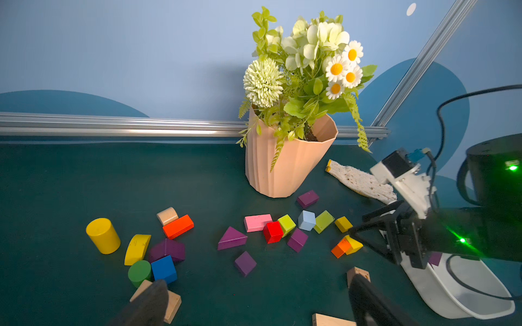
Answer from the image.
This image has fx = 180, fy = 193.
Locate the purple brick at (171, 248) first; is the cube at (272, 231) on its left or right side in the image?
right
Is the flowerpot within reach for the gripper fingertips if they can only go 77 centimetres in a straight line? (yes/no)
yes
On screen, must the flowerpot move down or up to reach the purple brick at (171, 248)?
down
